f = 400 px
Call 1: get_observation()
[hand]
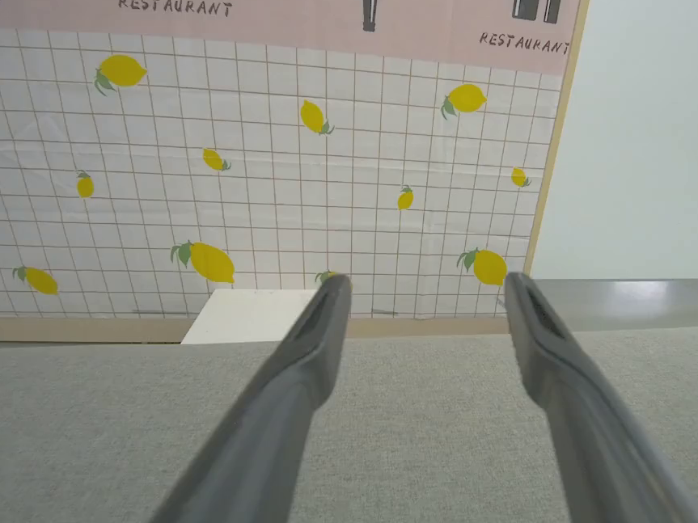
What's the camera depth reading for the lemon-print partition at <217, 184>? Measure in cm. 81 centimetres
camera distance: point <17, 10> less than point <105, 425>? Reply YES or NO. NO
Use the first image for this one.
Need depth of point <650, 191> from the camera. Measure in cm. 98 centimetres
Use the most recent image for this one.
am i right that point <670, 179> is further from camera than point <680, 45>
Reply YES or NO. YES
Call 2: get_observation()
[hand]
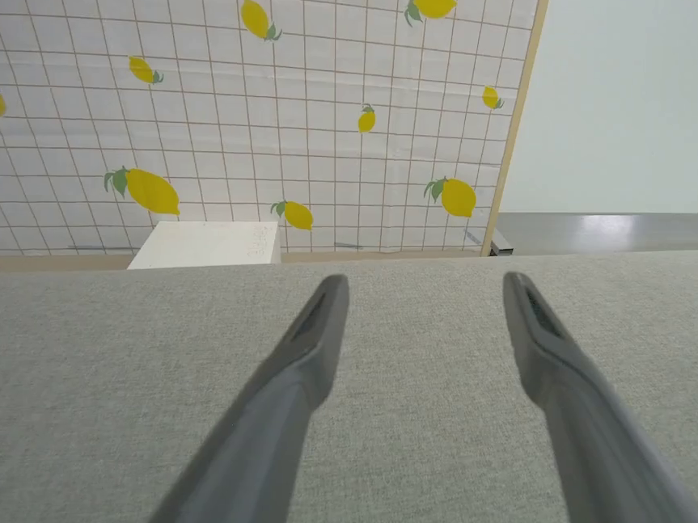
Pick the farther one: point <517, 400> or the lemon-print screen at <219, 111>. The lemon-print screen at <219, 111>
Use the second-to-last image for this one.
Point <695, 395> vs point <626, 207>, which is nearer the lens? Point <695, 395>
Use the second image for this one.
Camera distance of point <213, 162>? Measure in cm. 78 centimetres
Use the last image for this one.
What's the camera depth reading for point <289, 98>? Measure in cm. 72 centimetres
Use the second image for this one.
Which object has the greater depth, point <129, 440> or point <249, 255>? Point <249, 255>
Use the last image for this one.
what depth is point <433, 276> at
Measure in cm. 32 centimetres
